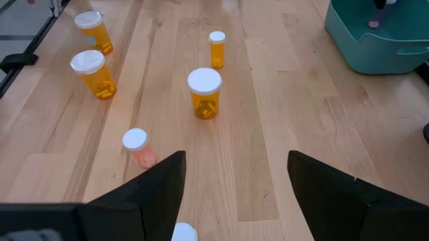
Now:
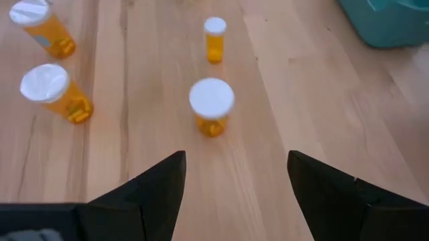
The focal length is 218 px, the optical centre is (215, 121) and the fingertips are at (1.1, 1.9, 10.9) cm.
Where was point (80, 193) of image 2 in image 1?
[91, 154]
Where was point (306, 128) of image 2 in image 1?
[285, 123]
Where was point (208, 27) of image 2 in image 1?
[212, 37]
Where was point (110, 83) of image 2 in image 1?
[133, 75]
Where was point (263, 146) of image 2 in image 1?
[245, 132]
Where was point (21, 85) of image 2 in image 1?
[72, 60]
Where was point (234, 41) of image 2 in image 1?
[235, 55]
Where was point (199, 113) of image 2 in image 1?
[193, 89]
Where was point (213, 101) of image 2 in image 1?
[205, 82]
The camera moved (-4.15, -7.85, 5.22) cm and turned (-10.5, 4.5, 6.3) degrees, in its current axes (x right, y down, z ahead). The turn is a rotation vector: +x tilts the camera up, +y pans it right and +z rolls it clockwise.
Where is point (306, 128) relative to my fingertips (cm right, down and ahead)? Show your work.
Match in image 1: (285, 123)
Lens distortion: small
Without the rotation = (285, 123) rotated by (10.5, -4.5, -6.3) degrees = (265, 76)
Parallax in y = 76 - 128 = -52 px
Pixels from centre = 76 - 121 = -45 px
Depth = (focal length · move down - pixels from centre · move ahead) / parallax = (218 · (-7.85) - (-45) · 5.22) / (-52) = (-1711.3 - (-234.9)) / (-52) = -1476.4 / (-52) = 28.4 cm
Right of the camera = (x - centre x) · depth / focal length = (306 - 215) · 28.4 / 218 = 11.9 cm
Down from the camera = (y - centre y) · depth / focal length = (128 - 121) · 28.4 / 218 = 0.9 cm
Offset = (right, down, depth) - fingertips = (11.9, 0.9, 28.4) - (1.1, 1.9, 10.9) = (10.8, -1.0, 17.5) cm
Would the fingertips close on that exact spot? no
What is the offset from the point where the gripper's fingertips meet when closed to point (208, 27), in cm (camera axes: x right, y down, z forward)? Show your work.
Match in image 1: (212, 37)
Lens distortion: small
Without the rotation = (212, 37) rotated by (10.5, -4.5, -6.3) degrees = (181, -12)
Parallax in y = -12 - 27 = -39 px
Pixels from centre = -12 - 121 = -133 px
Depth = (focal length · move down - pixels from centre · move ahead) / parallax = (218 · (-7.85) - (-133) · 5.22) / (-39) = (-1711.3 - (-694.26)) / (-39) = -1017.04 / (-39) = 26.1 cm
Right of the camera = (x - centre x) · depth / focal length = (208 - 215) · 26.1 / 218 = -0.8 cm
Down from the camera = (y - centre y) · depth / focal length = (27 - 121) · 26.1 / 218 = -11.3 cm
Offset = (right, down, depth) - fingertips = (-0.8, -11.3, 26.1) - (1.1, 1.9, 10.9) = (-1.9, -13.2, 15.2) cm
Would the fingertips close on that exact spot? no
